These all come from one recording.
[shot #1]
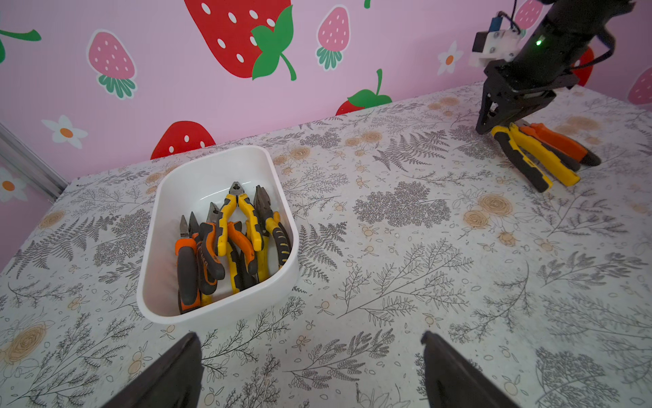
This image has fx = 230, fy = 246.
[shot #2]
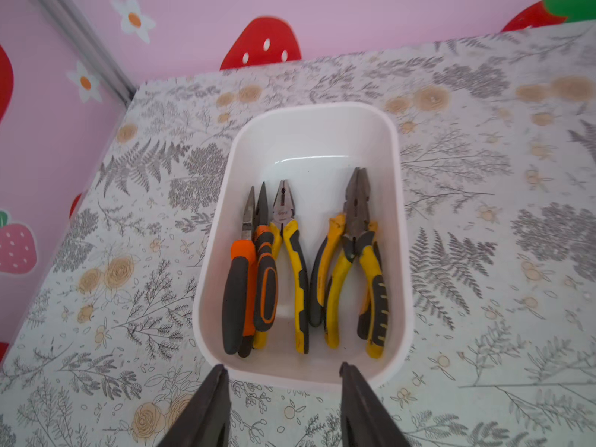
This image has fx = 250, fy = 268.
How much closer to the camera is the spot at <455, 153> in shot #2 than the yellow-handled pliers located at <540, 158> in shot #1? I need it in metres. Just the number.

0.05

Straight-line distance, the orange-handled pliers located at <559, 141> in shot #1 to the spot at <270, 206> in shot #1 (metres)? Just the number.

0.44

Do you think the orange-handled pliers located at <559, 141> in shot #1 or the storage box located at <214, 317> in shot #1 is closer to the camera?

storage box

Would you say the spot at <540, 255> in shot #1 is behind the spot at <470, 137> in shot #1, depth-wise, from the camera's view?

no

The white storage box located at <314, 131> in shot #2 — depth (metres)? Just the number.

0.28

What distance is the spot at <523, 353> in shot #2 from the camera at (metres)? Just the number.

0.20

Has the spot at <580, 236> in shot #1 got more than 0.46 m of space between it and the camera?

no

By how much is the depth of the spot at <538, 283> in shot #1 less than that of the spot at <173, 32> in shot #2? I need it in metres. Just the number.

0.17

